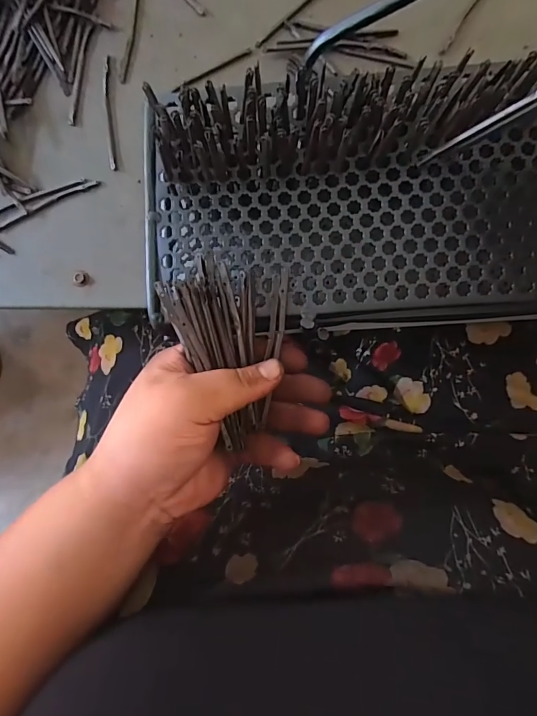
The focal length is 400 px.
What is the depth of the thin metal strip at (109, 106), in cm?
34.0
